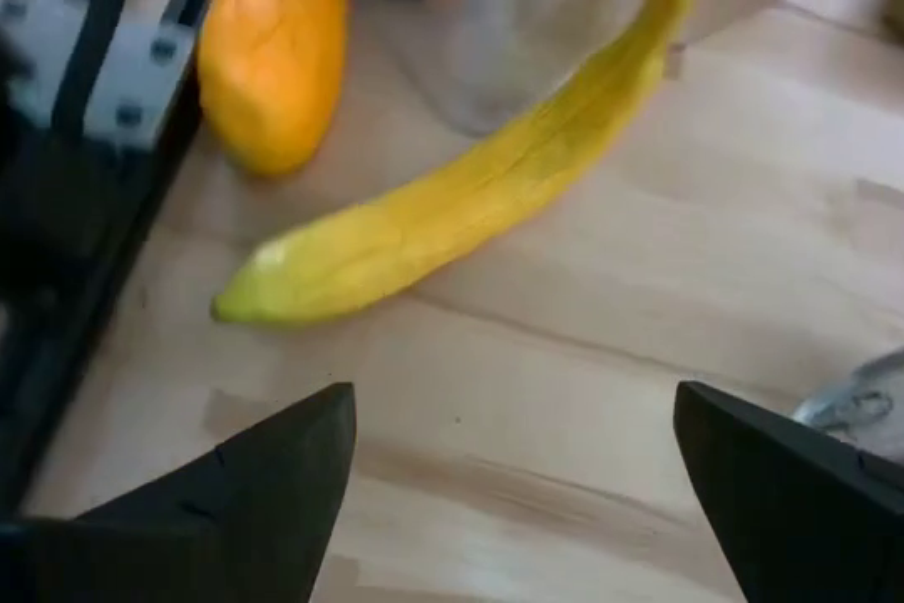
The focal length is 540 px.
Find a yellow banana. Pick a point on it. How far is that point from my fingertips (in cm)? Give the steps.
Where the fingertips would meet: pixel (520, 401), depth ≈ 11.0 cm
Yellow banana: pixel (352, 258), depth ≈ 18.8 cm
Ahead = object depth − fingertip depth = 18.8 − 11.0 = 7.8 cm
Right of the fingertips ≈ -5.1 cm
Down from the fingertips ≈ -3.6 cm
Straight-line distance = √(ahead² + right² + down²) = √(7.8² + (-5.1)² + (-3.6)²) = 10.0 cm
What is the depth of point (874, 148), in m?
0.272
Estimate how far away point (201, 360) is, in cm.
20.2
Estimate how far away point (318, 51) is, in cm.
19.5
